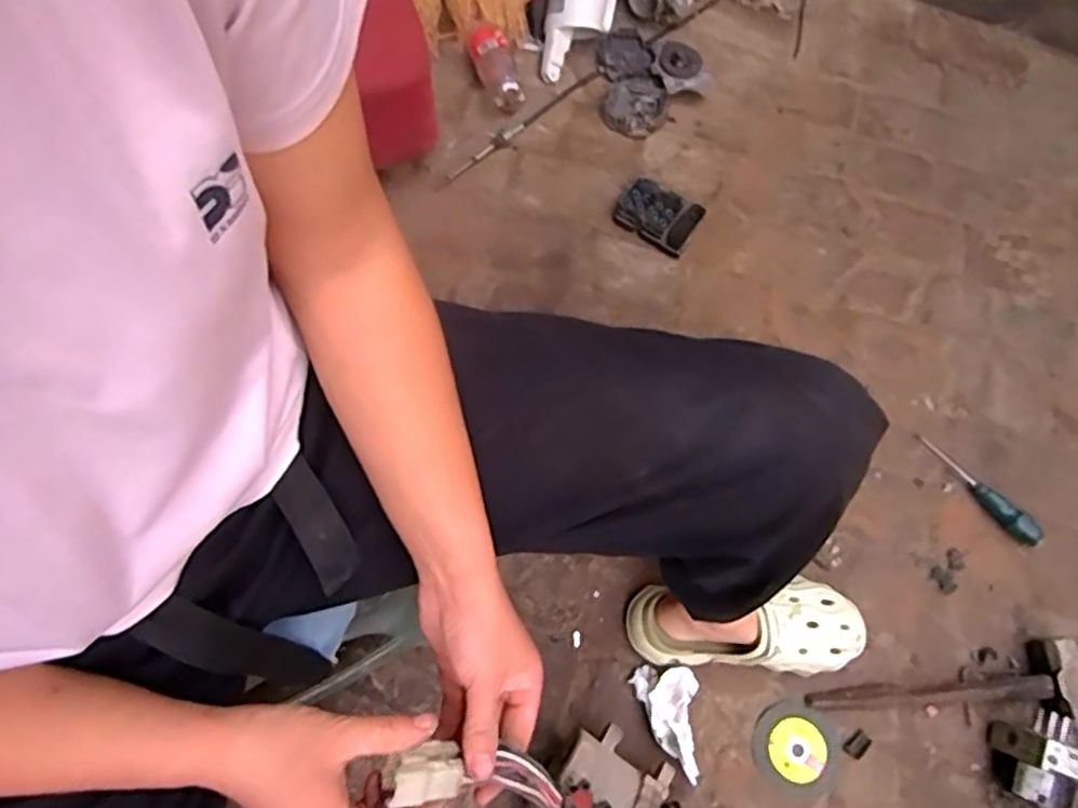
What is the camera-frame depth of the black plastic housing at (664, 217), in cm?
109.3
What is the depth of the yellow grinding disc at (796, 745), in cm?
82.7
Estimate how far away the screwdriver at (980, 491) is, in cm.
95.8
